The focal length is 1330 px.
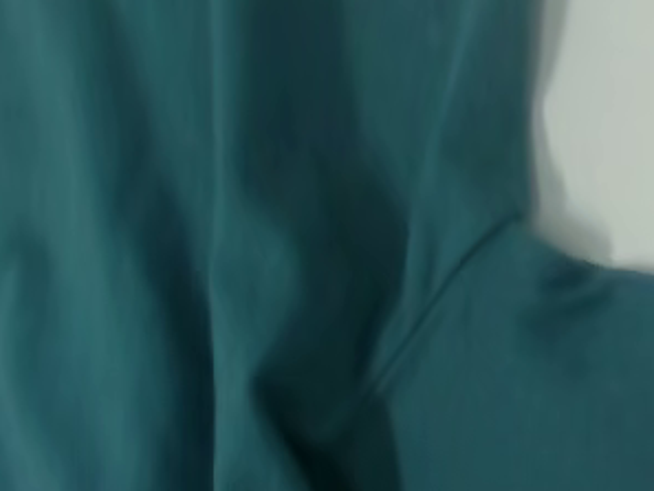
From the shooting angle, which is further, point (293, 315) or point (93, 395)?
point (93, 395)

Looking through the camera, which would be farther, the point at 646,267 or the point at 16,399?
the point at 16,399

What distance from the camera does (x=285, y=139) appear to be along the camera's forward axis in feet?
0.910

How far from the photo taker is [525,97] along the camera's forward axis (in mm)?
258

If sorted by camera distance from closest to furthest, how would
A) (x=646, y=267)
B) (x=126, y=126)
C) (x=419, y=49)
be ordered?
1. (x=646, y=267)
2. (x=419, y=49)
3. (x=126, y=126)

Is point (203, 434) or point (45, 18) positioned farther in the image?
point (45, 18)

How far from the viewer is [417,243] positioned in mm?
256

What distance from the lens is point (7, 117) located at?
0.339 metres

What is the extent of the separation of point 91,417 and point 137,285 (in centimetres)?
3.1

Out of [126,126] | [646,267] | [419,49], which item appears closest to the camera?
[646,267]

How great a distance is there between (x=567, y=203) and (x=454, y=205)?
0.020 m

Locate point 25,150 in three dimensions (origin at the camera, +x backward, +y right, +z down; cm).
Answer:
(-33.1, -7.6, -2.4)

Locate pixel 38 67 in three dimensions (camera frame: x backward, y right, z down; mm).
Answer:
(-338, -74, -46)

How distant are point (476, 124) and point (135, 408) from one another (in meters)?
0.094

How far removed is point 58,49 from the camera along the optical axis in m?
0.335

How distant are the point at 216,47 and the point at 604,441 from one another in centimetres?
12.2

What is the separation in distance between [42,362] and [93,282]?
22mm

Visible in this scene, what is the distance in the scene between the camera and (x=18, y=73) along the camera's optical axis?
13.45 inches

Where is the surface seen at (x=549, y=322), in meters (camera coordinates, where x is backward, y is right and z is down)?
(-0.241, 0.039, 0.014)

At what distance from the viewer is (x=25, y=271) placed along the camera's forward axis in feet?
1.043

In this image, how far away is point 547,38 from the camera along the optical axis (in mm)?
262

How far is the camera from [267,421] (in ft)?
0.814
